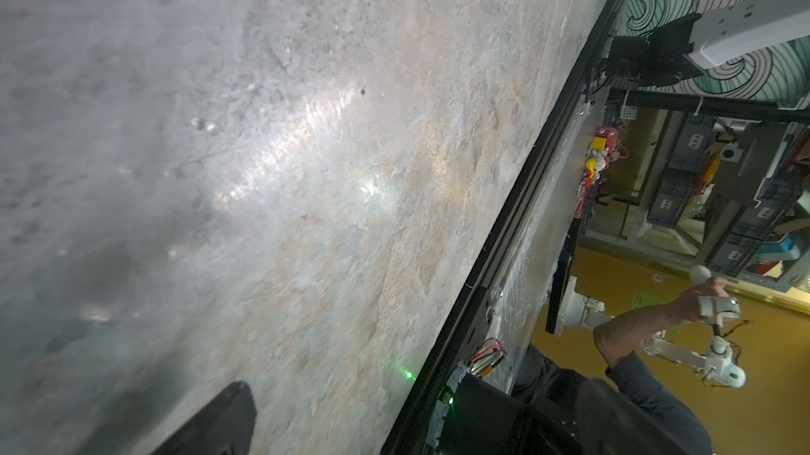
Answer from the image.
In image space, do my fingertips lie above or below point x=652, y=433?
above
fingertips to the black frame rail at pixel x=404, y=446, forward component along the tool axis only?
7.8 cm
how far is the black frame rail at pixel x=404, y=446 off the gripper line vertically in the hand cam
17.2 cm down
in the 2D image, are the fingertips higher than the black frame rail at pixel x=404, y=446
yes
